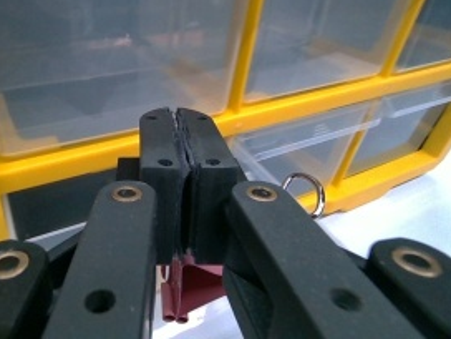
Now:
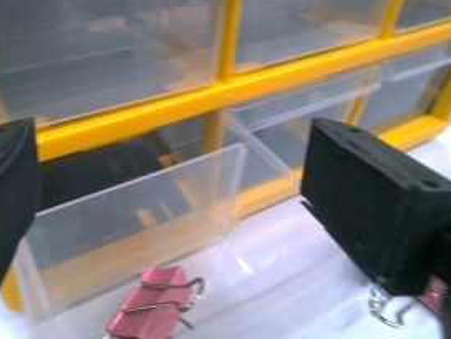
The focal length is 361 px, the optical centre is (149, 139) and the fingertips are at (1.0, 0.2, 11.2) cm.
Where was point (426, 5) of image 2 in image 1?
[426, 47]
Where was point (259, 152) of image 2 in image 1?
[264, 180]
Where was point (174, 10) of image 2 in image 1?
[184, 35]
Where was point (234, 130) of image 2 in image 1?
[241, 159]
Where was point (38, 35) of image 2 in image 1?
[49, 52]
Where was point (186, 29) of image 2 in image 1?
[194, 54]
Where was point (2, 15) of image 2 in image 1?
[19, 32]
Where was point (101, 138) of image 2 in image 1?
[110, 161]
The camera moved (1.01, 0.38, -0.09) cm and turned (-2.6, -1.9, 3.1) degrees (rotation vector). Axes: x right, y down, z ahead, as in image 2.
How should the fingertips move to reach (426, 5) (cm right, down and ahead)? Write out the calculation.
Same point in image 1: (426, 47)
Lens distortion: small
Without the rotation = (426, 47) rotated by (2.6, 1.9, -3.1) degrees = (443, 11)
Shift in x = 443 - 426 = 17 px
Pixels from centre = 443 - 149 = 294 px
Depth = (focal length * move right - pixels from centre * move ahead) / shift = (361 * 1.01 - 294 * (-0.09)) / 17 = (364.61 - (-26.46)) / 17 = 391.07 / 17 = 23.0 cm
Right of the camera: about 17.9 cm
Down from the camera: about -8.7 cm
From the fingertips = (right, down, depth) - fingertips = (17.9, -8.7, 23.0) - (1.0, 0.2, 11.2) = (16.9, -8.9, 11.8) cm
Between the fingers? no
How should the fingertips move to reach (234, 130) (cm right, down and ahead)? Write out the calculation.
Same point in image 1: (241, 159)
Lens distortion: small
Without the rotation = (241, 159) rotated by (2.6, 1.9, -3.1) degrees = (254, 137)
Shift in x = 254 - 234 = 20 px
Pixels from centre = 254 - 149 = 105 px
Depth = (focal length * move right - pixels from centre * move ahead) / shift = (361 * 1.01 - 105 * (-0.09)) / 20 = (364.61 - (-9.45)) / 20 = 374.06 / 20 = 18.7 cm
Right of the camera = (x - centre x) * depth / focal length = (234 - 149) * 18.7 / 361 = 4.4 cm
Down from the camera = (y - centre y) * depth / focal length = (130 - 139) * 18.7 / 361 = -0.5 cm
From the fingertips = (right, down, depth) - fingertips = (4.4, -0.5, 18.7) - (1.0, 0.2, 11.2) = (3.4, -0.7, 7.5) cm
Between the fingers? no
